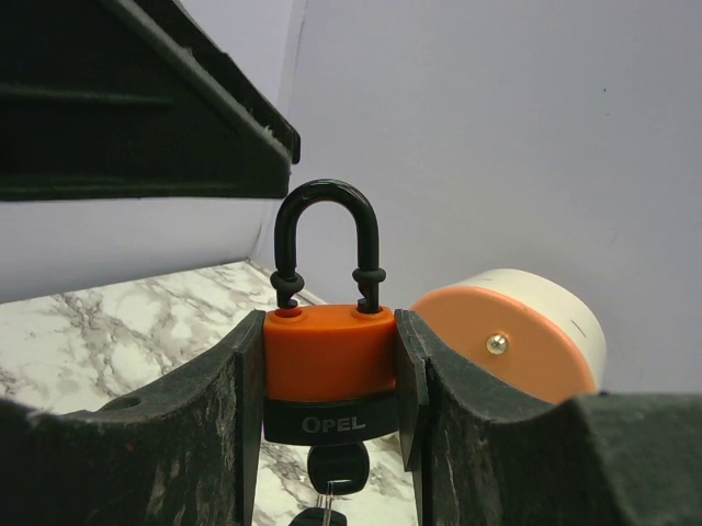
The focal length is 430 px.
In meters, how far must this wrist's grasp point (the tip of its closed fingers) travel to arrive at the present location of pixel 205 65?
0.102

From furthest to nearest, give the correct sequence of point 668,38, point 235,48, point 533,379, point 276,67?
point 276,67 > point 235,48 > point 668,38 > point 533,379

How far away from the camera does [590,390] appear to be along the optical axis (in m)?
0.405

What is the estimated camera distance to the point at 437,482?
0.083 metres

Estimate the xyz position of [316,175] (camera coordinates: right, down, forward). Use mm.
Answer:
(-72, -175, 846)

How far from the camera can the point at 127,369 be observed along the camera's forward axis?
1.783 ft

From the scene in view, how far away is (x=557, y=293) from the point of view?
526 mm

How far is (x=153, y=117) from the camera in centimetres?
10.5

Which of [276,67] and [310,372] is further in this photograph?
[276,67]

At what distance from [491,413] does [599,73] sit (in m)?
0.630

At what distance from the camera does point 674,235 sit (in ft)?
1.748

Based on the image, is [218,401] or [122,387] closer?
[218,401]

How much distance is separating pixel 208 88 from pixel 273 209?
2.759 ft

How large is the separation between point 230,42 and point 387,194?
0.370 meters

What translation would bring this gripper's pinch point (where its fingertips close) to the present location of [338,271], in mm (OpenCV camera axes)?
(-22, -6, 699)

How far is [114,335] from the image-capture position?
0.592m

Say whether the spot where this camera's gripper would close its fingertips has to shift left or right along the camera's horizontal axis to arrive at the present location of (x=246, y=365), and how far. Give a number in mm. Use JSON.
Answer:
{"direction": "left", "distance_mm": 20}

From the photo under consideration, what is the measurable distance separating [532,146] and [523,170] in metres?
0.035

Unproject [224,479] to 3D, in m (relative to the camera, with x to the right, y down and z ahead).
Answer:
(-0.026, 0.044, 0.088)

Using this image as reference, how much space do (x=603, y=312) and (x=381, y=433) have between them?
56.2 cm

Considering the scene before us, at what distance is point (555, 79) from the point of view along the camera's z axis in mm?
579

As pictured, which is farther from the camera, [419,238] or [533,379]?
[419,238]

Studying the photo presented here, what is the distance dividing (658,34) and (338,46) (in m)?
0.487

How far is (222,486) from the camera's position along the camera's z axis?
0.282ft

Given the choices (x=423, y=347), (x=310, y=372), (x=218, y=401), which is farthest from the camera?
(x=310, y=372)

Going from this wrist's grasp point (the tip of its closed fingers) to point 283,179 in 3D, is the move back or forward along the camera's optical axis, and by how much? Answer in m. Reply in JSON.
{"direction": "back", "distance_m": 0.031}

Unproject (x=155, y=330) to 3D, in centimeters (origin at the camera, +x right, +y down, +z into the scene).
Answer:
(-29.0, 9.6, 63.0)
